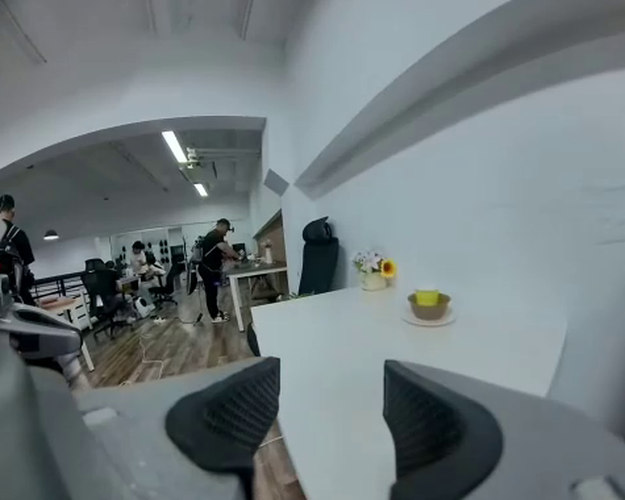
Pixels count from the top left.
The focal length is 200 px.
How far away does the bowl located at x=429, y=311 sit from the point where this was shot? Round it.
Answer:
42 centimeters
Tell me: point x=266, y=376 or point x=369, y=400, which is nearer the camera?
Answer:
point x=266, y=376
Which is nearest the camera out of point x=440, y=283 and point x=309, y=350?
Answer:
point x=309, y=350
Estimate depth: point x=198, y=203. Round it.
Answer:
498 centimeters
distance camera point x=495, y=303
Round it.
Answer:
41 centimeters
